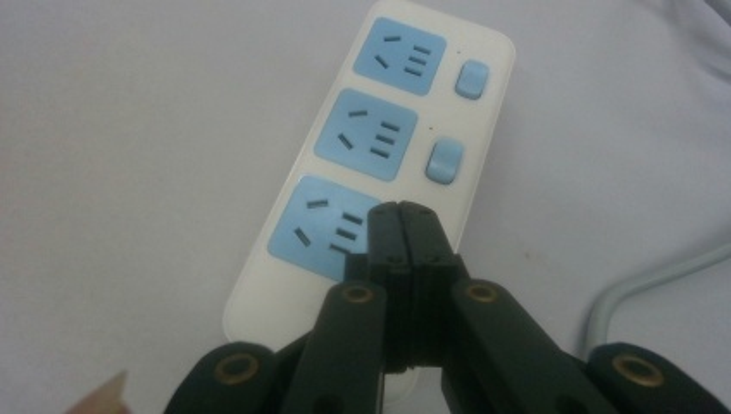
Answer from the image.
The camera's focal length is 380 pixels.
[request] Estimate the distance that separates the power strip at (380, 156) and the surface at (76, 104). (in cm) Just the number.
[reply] 14.9
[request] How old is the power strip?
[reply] The photo can't show that.
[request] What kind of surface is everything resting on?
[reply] It's a plain, pale greyish-white surface.
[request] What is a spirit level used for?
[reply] A spirit level is used to check whether a surface is perfectly horizontal or vertical.
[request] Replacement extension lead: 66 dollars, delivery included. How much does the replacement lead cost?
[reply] The replacement lead costs 66 dollars.
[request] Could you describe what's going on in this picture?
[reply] A black gripper with brass-coloured joints reaches over a white power strip with light blue sockets and switches. A pale cable curves in at the right, and a blurry tan tip pokes in at the bottom left.
